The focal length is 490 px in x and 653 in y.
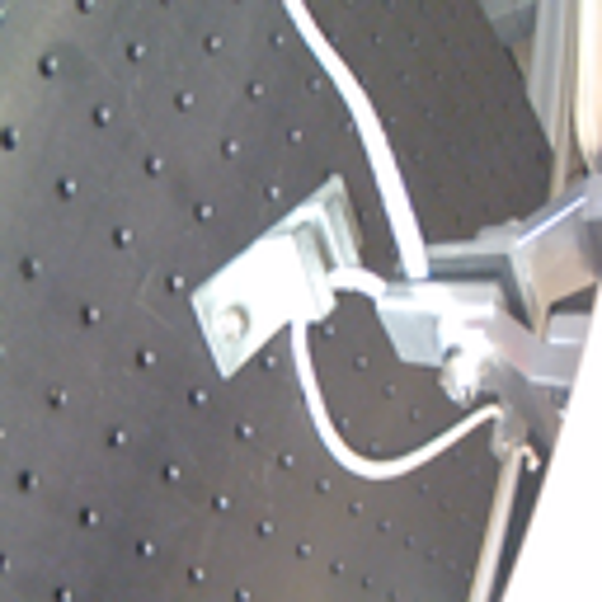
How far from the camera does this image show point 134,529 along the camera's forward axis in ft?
0.56

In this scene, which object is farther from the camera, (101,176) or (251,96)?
(251,96)

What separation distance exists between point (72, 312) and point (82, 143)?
4.5 centimetres

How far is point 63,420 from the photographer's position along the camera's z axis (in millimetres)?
157

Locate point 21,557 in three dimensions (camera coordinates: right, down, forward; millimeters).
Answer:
(-95, 67, 145)

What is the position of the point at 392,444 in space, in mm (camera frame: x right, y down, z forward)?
(51, 58, 254)

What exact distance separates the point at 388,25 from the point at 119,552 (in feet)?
0.79

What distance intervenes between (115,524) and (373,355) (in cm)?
13.9

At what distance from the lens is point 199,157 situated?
0.19 metres

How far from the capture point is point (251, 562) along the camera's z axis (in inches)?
7.91

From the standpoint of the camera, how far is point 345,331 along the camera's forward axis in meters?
0.23

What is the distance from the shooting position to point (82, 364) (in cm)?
16.2

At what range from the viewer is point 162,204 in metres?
0.18

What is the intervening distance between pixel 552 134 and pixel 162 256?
1.355 feet

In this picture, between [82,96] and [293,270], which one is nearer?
[82,96]

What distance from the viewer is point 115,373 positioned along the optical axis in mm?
169

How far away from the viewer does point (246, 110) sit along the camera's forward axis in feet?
0.67

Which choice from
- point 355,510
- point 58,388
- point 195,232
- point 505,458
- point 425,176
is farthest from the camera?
point 505,458

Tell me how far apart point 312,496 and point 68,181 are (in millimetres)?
146

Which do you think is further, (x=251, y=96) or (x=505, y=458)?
(x=505, y=458)

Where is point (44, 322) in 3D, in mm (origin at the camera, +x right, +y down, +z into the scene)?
(-86, 6, 154)

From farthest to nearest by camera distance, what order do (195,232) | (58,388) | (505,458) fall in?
(505,458) > (195,232) > (58,388)

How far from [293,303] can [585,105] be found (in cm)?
50.1
